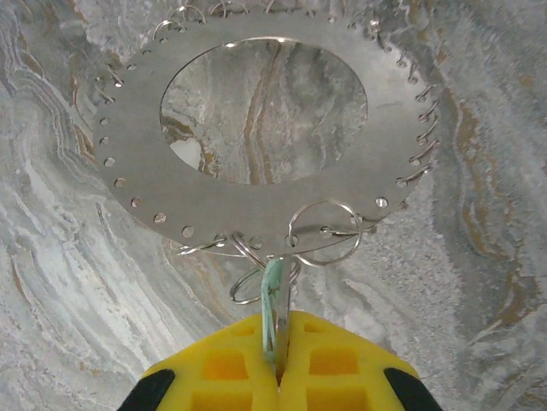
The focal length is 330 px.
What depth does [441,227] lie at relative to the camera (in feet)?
0.595

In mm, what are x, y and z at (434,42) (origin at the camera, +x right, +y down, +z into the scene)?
(86, -88, 179)

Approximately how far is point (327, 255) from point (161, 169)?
9.8 centimetres

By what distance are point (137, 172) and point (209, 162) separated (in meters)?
0.056

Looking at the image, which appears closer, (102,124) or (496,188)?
(102,124)

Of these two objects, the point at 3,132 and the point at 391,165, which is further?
the point at 3,132

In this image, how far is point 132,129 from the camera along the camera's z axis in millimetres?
135

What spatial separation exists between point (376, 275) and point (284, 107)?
0.103 meters

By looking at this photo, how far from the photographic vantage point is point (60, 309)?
0.585 ft

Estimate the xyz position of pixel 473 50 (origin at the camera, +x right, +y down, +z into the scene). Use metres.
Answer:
(0.108, -0.084, 0.179)

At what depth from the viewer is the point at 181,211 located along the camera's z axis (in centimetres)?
11.8

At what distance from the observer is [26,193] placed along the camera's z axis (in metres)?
0.176

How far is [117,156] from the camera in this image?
128 mm

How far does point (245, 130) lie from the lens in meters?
0.178

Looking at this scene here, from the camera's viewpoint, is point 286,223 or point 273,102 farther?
point 273,102

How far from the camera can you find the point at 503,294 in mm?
183

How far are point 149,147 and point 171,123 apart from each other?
50 mm
